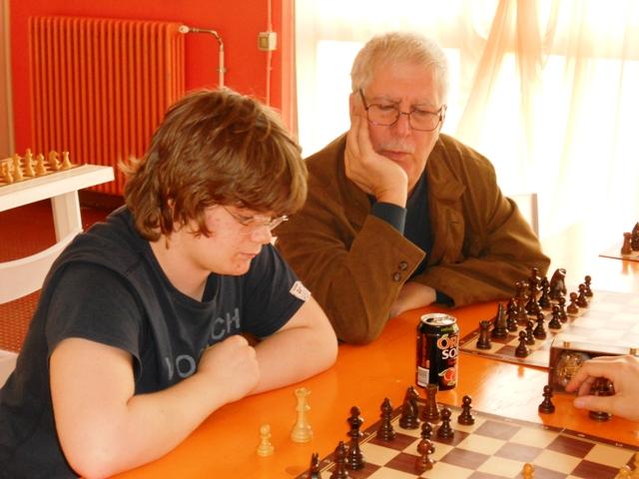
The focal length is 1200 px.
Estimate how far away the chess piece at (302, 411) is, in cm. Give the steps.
Edge pixels: (301, 387), (301, 443)
Physical size ≈ 7.8 cm
Apparent size = 443 - 387 = 56 px
Depth = focal length · physical size / apparent size = 1200 · 7.8 / 56 = 167.1 cm
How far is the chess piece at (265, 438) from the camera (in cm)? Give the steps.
Edge pixels: (265, 423), (265, 457)
Physical size ≈ 4.7 cm
Apparent size = 457 - 423 = 34 px
Depth = focal length · physical size / apparent size = 1200 · 4.7 / 34 = 165.9 cm
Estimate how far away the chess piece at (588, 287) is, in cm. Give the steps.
Edge pixels: (587, 275), (589, 297)
Physical size ≈ 4.4 cm
Apparent size = √((589 - 587)² + (297 - 275)²) = 22 px
Depth = focal length · physical size / apparent size = 1200 · 4.4 / 22 = 240.0 cm
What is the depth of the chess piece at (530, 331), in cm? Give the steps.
Edge pixels: (529, 320), (531, 345)
Physical size ≈ 4.4 cm
Apparent size = √((531 - 529)² + (345 - 320)²) = 25 px
Depth = focal length · physical size / apparent size = 1200 · 4.4 / 25 = 211.2 cm
